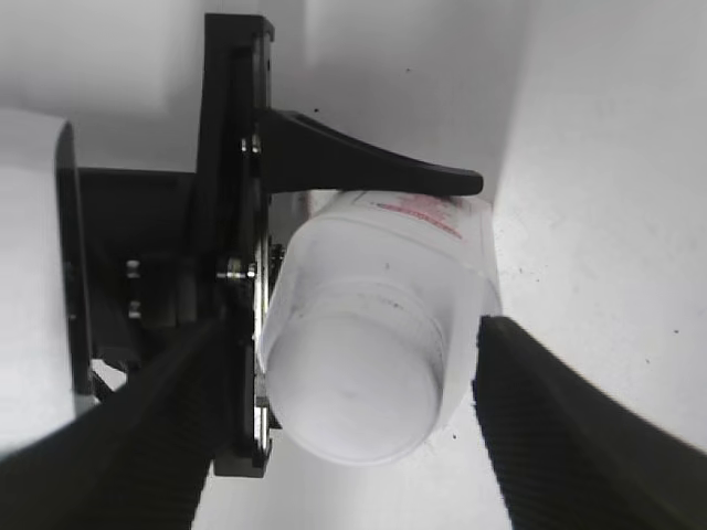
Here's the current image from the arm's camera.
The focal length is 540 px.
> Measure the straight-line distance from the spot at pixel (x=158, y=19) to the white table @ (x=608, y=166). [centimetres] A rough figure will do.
19 cm.
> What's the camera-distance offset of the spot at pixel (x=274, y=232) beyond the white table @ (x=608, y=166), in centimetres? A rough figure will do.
4 cm.
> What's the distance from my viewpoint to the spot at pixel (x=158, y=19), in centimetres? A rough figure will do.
22 cm.
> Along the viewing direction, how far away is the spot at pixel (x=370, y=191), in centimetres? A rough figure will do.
16 cm.
